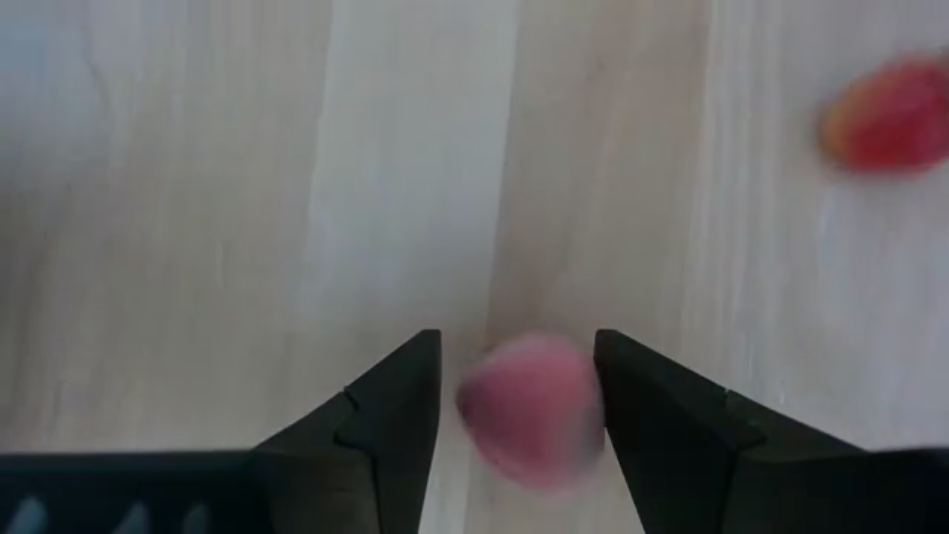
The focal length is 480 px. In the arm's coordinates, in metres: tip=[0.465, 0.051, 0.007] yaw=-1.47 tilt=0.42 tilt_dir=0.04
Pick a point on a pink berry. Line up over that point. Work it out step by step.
Pink berry: pixel (530, 424)
Spot straight below the gripper: (523, 354)
Gap right in the image ~ 0.001 m
Gap up in the image ~ -0.014 m
Image right, in the arm's axes = (cos(yaw), sin(yaw)) = (cos(-1.47), sin(-1.47)) = (0.101, -0.995)
Image up, in the arm's axes = (-sin(yaw), cos(yaw)) = (0.995, 0.101)
Move = gap right * image right + gap up * image up = 0.001 * (0.101, -0.995) + (-0.014) * (0.995, 0.101) = (-0.014, -0.002) m
Target = tip + move = (0.465, 0.051) + (-0.014, -0.002) = (0.451, 0.049) m
Distance to move = sqrt((-0.014)**2 + (-0.002)**2) = 0.014 m
Lined up already (within 0.02 m)? 0.014 < 0.02, so yes
